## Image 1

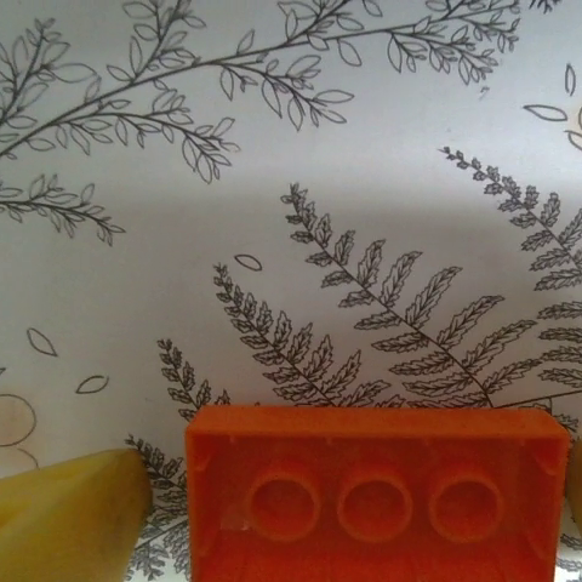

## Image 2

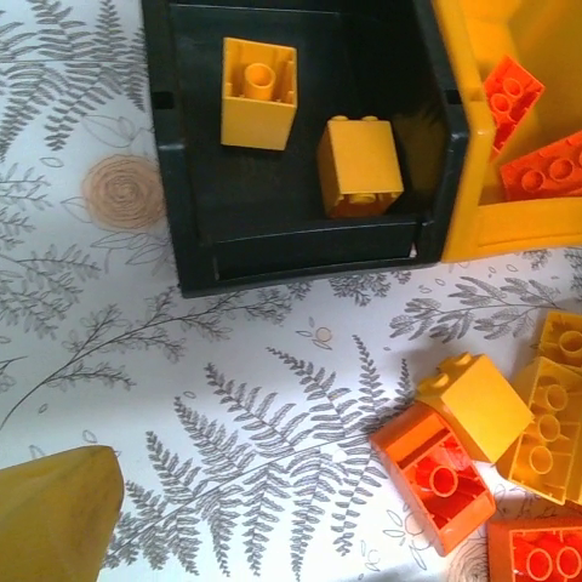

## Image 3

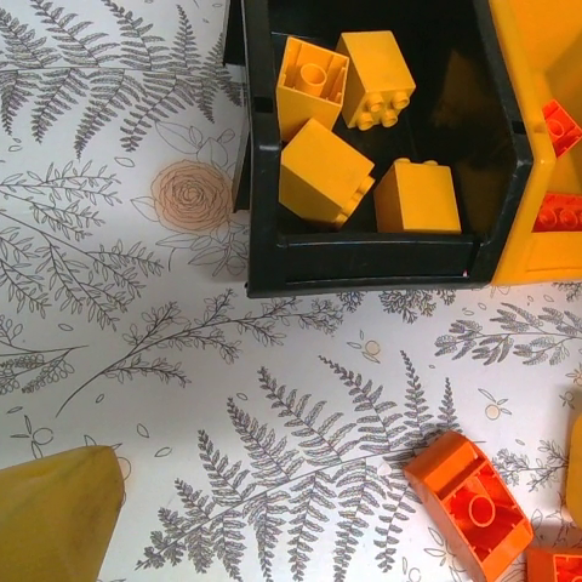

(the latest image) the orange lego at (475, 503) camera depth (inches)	8.2
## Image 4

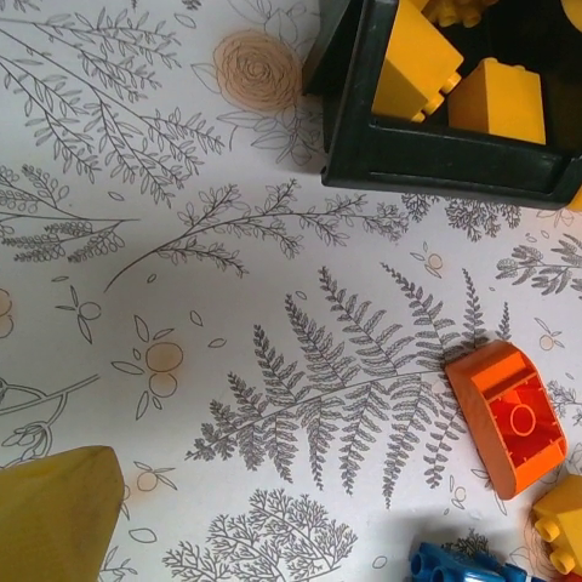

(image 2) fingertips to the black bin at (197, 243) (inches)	4.6
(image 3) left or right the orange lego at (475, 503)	right
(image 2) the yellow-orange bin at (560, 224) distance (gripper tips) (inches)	7.8
